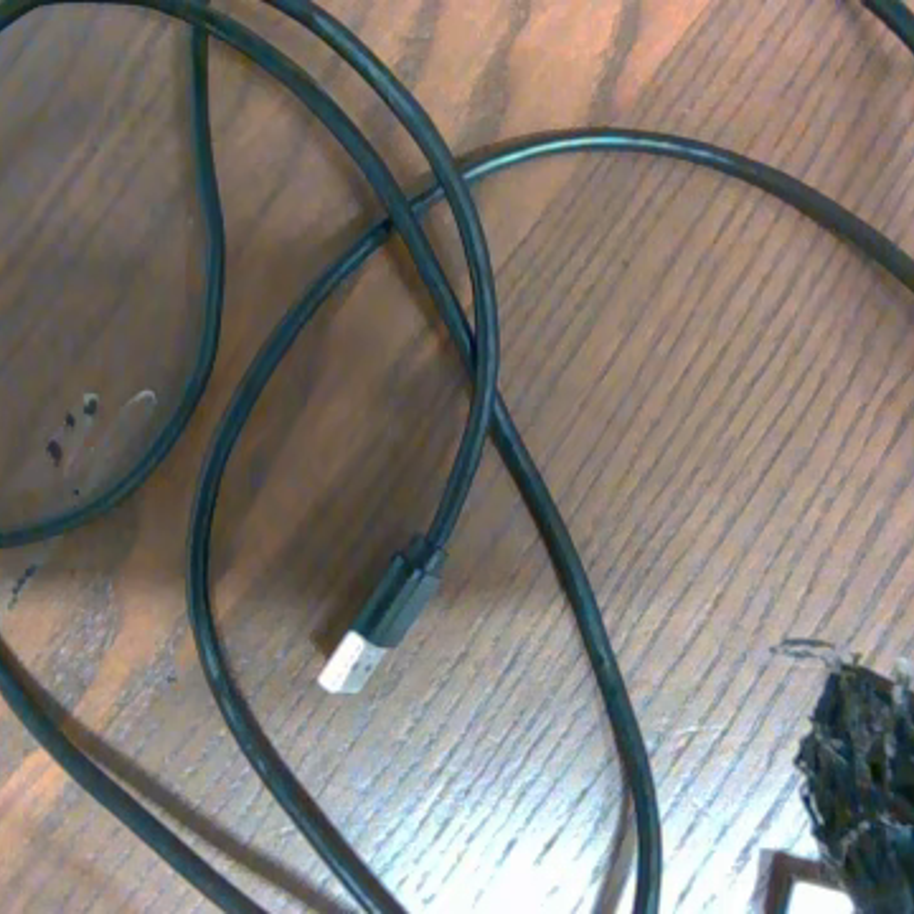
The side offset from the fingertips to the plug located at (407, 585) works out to 0.005 m right.
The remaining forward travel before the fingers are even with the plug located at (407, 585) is 0.064 m.
